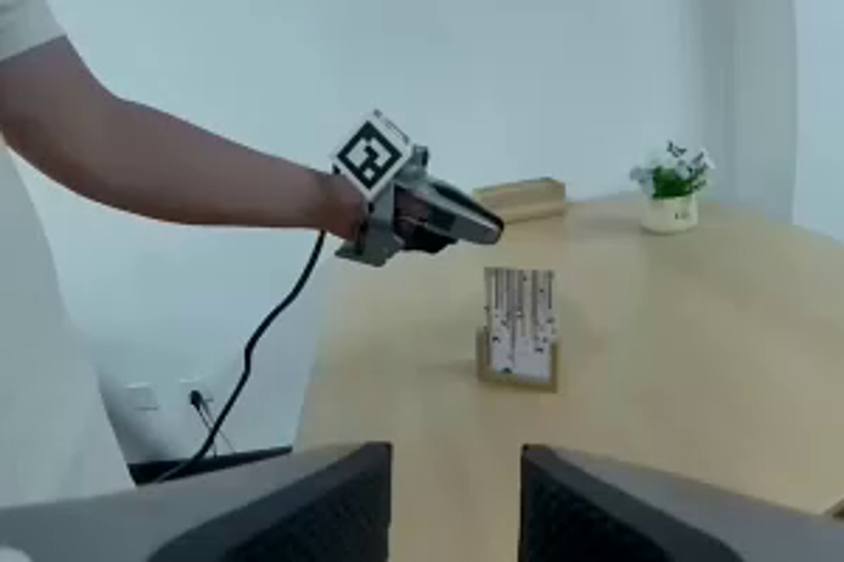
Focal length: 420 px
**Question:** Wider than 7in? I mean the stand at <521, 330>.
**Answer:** No.

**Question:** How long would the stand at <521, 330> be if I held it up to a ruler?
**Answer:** 0.134m.

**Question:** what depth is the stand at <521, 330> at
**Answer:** 0.479m.

